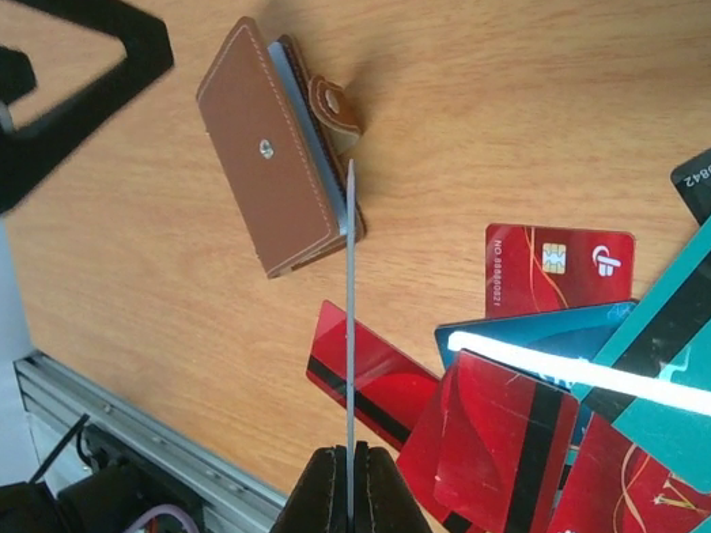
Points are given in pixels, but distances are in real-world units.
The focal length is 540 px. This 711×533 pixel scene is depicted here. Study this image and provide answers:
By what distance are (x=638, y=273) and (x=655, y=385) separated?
0.127 feet

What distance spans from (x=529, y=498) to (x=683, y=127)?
0.155 metres

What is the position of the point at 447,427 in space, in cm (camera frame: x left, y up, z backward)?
(-4.3, -7.4, -24.4)

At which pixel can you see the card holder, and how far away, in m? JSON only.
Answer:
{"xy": [272, 147], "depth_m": 0.249}

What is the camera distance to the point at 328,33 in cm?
24.0

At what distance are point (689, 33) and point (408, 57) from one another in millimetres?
98

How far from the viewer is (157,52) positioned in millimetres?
162

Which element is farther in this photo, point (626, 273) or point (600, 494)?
point (600, 494)

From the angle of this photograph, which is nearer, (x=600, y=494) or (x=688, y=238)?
(x=688, y=238)

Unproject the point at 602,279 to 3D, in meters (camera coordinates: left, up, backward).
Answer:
(-0.086, -0.005, -0.187)

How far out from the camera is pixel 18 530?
1.275 feet

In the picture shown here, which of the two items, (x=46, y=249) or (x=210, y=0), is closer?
(x=210, y=0)

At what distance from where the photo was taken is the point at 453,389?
237 millimetres

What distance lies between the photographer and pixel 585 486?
8.12 inches

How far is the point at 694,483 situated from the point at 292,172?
0.642ft

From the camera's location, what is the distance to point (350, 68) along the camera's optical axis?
0.237 m

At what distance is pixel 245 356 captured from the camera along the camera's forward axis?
1.115ft

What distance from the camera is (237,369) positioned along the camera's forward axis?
13.79 inches
